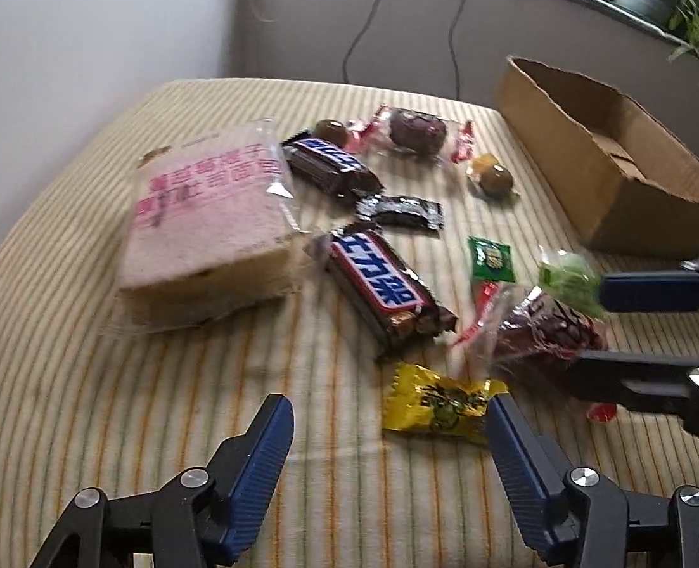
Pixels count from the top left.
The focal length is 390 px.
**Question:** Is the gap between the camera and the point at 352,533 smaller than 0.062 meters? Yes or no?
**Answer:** No.

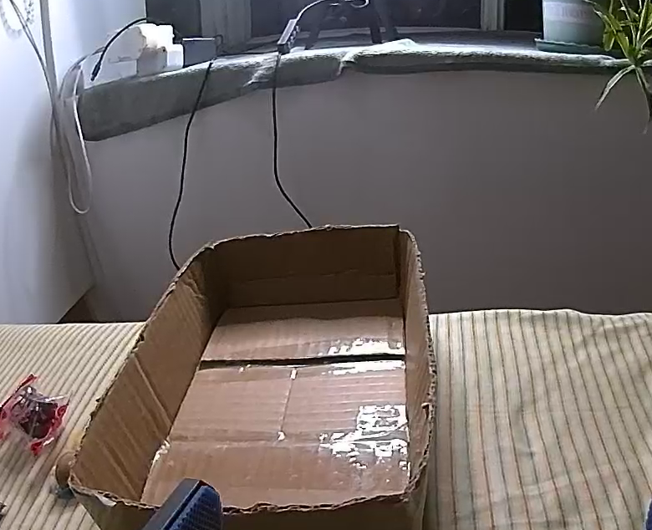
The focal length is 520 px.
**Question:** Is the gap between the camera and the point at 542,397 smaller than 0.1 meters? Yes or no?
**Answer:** No.

